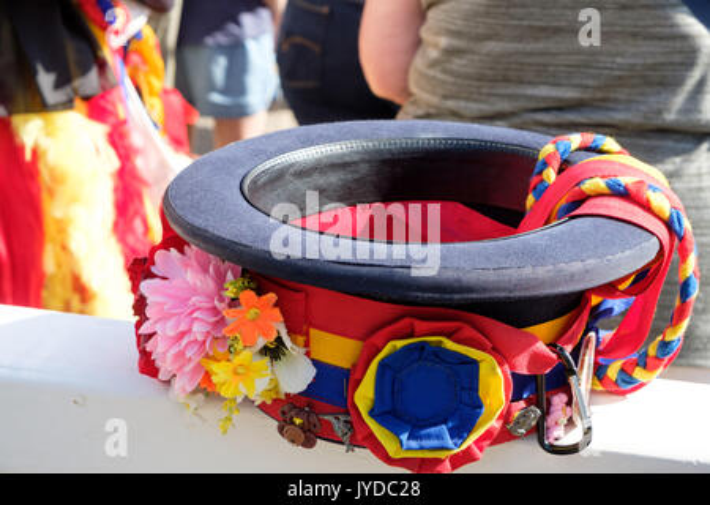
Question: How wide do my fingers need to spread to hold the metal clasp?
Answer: 0.028 m

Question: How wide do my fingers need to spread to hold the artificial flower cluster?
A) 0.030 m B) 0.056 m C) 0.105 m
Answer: C

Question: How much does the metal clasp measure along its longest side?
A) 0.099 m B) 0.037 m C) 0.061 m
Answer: C

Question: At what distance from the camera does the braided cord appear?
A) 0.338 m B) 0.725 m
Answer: B

